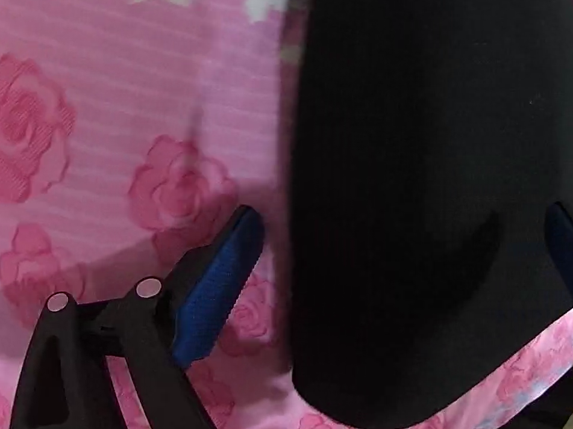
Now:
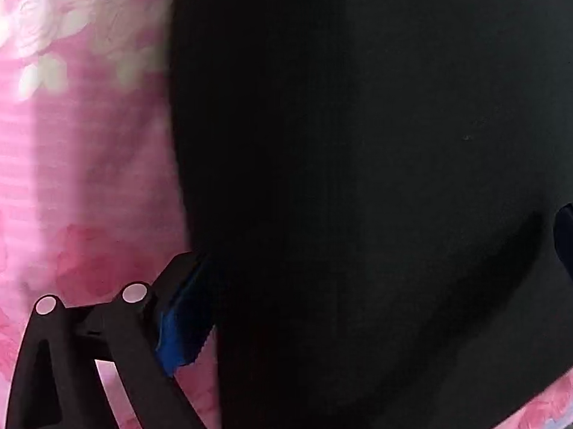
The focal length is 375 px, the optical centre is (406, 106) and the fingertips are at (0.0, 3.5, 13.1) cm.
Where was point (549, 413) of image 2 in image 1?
[520, 382]
